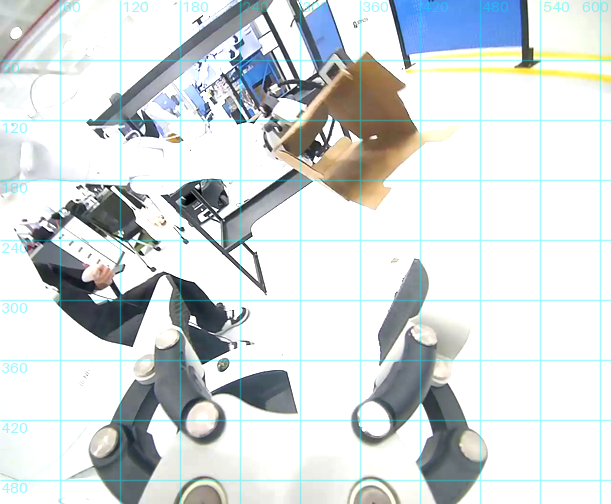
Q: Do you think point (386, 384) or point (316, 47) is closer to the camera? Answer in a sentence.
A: In the depth comparison of point (386, 384) and point (316, 47), the closer one is point (386, 384).
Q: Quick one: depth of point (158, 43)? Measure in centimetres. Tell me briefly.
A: Point (158, 43) lies at roughly 379.9 centimetres from the camera.
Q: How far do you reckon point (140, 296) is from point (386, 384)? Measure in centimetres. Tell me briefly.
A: Going straight from point (140, 296) to point (386, 384) covers 101.9 centimetres.
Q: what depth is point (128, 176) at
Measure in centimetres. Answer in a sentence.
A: From the look of it, point (128, 176) is 44.3 centimetres from the camera.
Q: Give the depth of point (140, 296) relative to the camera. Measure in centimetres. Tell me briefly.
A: Point (140, 296) has a depth from the camera of 86.8 centimetres.
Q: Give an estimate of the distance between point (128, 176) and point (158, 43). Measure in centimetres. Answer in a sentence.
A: The direct distance between point (128, 176) and point (158, 43) works out to 542.2 centimetres.
